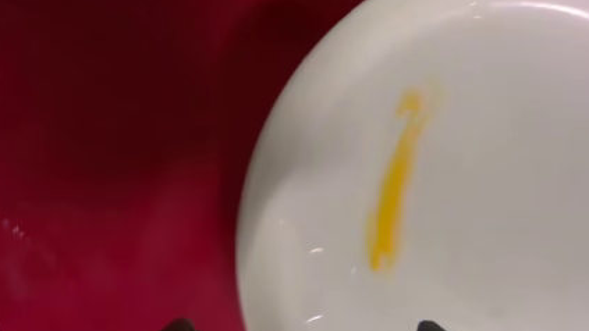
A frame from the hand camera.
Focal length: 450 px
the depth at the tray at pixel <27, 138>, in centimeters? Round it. The camera is 16 cm from the tray at pixel <27, 138>.
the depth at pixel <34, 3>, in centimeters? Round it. The camera is 16 cm from pixel <34, 3>.
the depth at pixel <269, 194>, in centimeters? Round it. The camera is 15 cm from pixel <269, 194>.
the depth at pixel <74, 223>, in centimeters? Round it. The camera is 16 cm from pixel <74, 223>.
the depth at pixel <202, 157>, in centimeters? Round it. The camera is 16 cm from pixel <202, 157>.
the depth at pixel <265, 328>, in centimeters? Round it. The camera is 15 cm from pixel <265, 328>.
